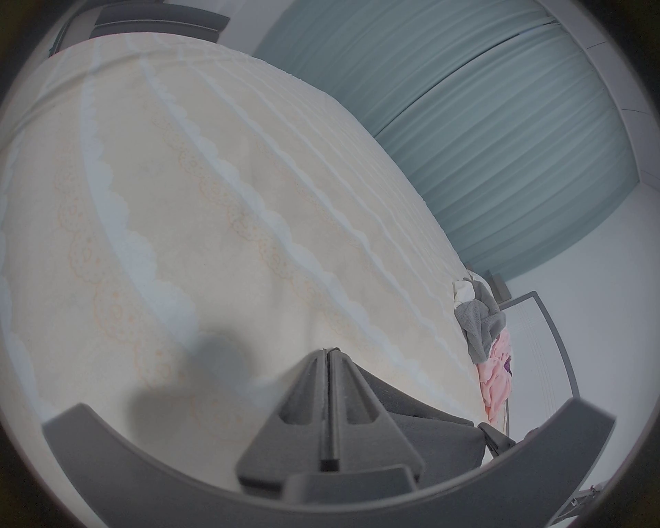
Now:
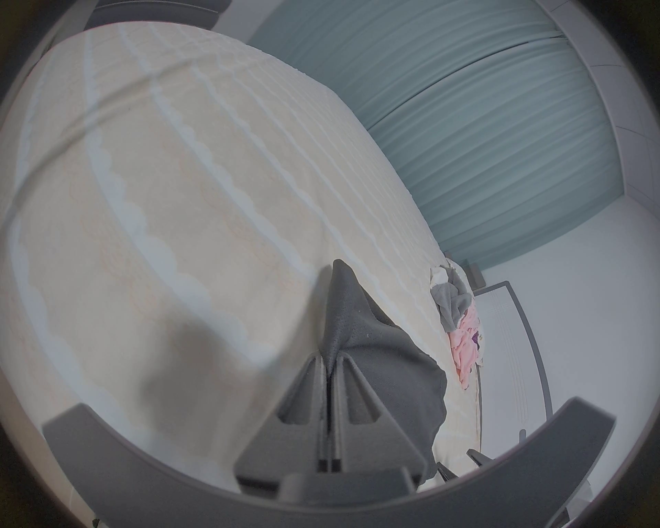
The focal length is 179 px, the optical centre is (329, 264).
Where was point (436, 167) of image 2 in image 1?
[449, 171]
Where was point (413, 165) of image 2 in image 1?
[424, 171]
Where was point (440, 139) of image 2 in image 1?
[450, 140]
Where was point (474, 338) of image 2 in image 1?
[507, 365]
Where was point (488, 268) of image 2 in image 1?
[513, 279]
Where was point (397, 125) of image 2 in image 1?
[404, 130]
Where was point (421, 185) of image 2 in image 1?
[435, 191]
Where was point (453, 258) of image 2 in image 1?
[475, 270]
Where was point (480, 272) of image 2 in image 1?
[504, 283]
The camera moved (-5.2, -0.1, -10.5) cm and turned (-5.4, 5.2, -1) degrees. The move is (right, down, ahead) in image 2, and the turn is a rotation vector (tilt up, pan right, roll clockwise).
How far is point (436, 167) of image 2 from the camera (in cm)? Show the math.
Same point in image 1: (449, 171)
Lens distortion: too large to triangulate
Estimated depth ~ 117.9 cm
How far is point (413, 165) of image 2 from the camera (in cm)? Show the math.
Same point in image 1: (424, 171)
Lens distortion: too large to triangulate
Estimated depth ~ 124.0 cm
